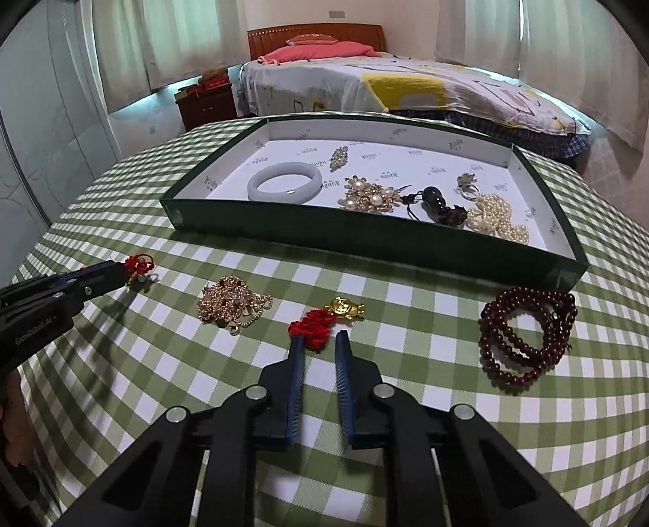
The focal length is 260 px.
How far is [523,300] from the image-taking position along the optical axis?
123mm

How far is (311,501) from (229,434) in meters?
0.060

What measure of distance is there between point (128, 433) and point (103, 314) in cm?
10.3

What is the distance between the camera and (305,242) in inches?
6.82

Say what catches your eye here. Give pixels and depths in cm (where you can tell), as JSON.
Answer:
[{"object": "green tray", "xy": [368, 240], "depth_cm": 15.5}, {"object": "gold charm", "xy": [342, 308], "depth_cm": 14.0}, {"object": "white bangle", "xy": [284, 182]}, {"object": "ring", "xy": [468, 184]}, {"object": "pearl strand", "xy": [499, 220]}, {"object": "small brooch", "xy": [339, 158], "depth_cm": 26.1}]

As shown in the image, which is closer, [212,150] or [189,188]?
[189,188]

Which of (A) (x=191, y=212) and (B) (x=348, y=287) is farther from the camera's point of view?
(A) (x=191, y=212)

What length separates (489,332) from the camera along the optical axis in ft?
0.380

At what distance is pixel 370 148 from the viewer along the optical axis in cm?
28.5

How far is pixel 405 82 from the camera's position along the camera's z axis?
1.459 ft

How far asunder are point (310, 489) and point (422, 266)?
138mm

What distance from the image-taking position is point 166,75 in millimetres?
1464

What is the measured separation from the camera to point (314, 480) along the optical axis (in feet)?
0.268

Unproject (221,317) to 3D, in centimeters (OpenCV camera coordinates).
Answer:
(-5.9, 3.0, 14.0)

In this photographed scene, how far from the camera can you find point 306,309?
5.65 inches

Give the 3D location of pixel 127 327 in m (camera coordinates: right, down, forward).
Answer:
(-0.136, 0.043, 0.140)

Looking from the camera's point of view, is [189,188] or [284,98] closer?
[189,188]

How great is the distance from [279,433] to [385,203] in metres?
0.176
